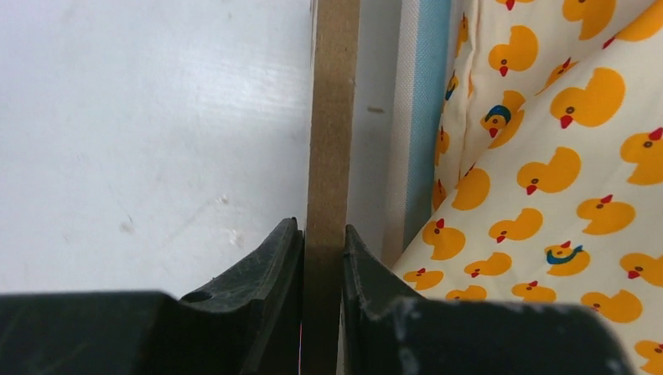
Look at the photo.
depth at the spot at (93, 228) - 254 millimetres
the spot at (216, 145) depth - 251 millimetres
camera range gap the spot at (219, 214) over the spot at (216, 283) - 178 millimetres
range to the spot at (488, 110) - 216 millimetres
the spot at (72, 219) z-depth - 252 millimetres
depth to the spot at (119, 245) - 258 millimetres
